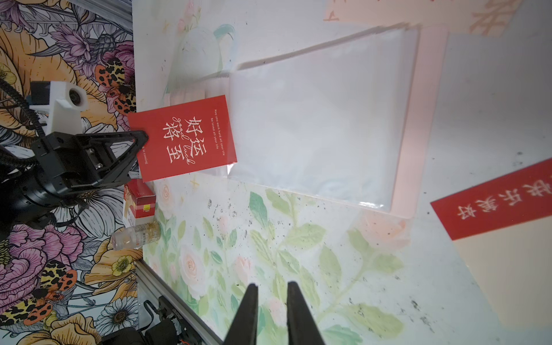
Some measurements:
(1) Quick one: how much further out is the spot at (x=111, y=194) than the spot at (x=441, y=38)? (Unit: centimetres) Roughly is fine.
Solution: 44 centimetres.
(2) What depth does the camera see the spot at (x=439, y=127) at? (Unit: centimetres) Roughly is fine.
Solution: 15 centimetres.
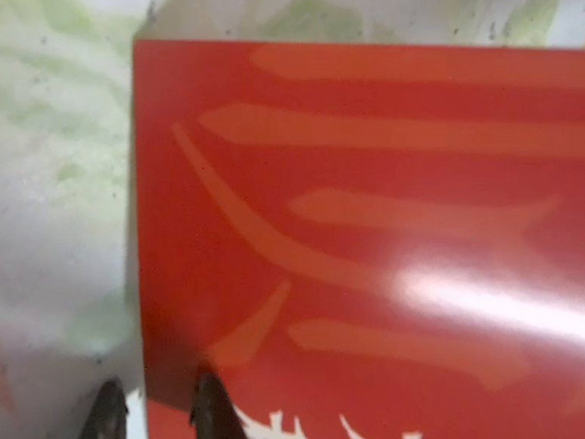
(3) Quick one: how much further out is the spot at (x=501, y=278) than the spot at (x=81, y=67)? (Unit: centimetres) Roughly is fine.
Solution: 3 centimetres.
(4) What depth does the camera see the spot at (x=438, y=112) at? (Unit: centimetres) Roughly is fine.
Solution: 8 centimetres.
